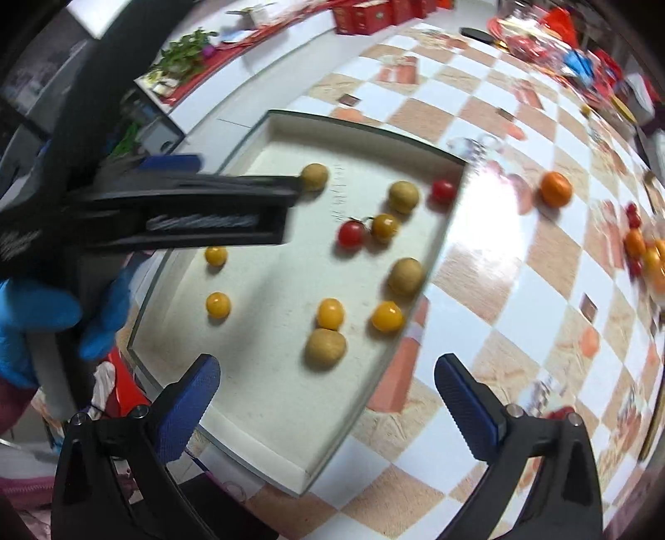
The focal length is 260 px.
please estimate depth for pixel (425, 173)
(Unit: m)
Around 0.206 m.
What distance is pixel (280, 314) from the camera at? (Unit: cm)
Around 20.2 cm.
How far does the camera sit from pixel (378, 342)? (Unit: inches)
Around 7.2 in.
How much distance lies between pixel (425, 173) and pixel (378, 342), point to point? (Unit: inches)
Around 6.1 in.
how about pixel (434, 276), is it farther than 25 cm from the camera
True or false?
False.
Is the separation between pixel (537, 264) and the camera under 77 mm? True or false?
False.
